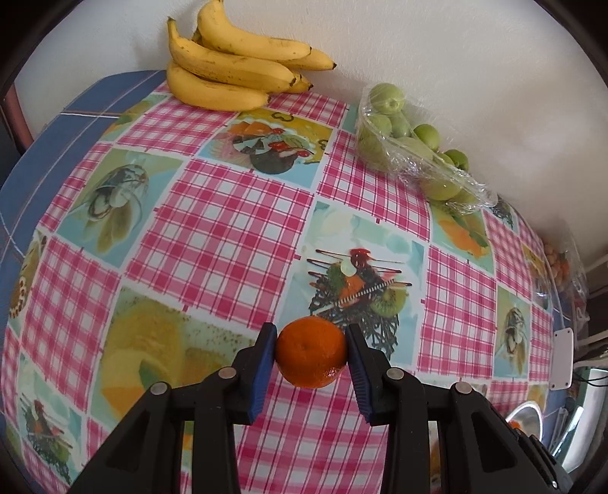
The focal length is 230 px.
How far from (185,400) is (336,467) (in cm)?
13.4

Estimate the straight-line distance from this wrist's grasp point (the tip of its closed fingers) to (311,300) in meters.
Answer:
0.039

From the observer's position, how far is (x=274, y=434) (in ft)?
0.421

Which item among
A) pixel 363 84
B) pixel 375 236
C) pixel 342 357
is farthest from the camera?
pixel 363 84

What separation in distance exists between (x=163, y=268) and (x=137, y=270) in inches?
0.92

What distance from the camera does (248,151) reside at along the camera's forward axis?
0.201 m

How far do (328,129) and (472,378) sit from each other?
32.2 centimetres

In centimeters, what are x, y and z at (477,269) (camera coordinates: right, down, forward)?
(19.8, 0.2, 22.1)

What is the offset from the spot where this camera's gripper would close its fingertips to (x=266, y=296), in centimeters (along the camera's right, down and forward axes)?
(-2.9, -1.4, 3.1)

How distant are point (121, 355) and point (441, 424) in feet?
0.634

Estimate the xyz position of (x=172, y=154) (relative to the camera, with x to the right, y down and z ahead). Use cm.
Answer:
(-13.4, -11.1, 18.2)

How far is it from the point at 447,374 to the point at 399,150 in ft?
0.686

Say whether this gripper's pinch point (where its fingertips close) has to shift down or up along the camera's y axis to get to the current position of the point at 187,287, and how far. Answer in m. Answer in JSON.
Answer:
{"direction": "up", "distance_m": 0.021}

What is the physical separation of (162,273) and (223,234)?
0.182ft

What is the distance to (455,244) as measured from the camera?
224 millimetres

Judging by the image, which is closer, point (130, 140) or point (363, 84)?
point (130, 140)

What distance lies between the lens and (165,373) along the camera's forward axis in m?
0.126

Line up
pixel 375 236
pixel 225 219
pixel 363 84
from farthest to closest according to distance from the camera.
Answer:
pixel 363 84, pixel 375 236, pixel 225 219

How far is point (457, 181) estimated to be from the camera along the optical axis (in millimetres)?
186

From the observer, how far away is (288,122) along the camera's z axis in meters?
0.235

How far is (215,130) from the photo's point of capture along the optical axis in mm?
205

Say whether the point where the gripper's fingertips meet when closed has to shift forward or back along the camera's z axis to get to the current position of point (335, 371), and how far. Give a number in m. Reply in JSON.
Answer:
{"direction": "back", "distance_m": 0.028}

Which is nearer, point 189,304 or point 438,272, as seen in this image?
point 189,304

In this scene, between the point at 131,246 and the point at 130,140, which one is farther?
the point at 130,140

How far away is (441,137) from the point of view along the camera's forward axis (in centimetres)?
25.4

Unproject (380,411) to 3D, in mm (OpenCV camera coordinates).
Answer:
(24, 48, 64)

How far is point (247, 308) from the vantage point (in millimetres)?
156
